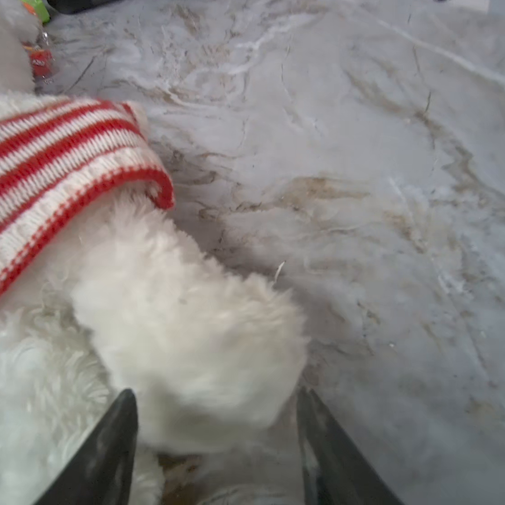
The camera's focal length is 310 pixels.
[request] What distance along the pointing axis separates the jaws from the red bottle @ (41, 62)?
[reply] 0.29 m
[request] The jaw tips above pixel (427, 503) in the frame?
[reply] yes
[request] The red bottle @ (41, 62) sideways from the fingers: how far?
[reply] 0.17 m left
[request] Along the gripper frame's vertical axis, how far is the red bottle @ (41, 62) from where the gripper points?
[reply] 0.09 m up
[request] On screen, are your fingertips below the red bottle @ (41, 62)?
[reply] yes
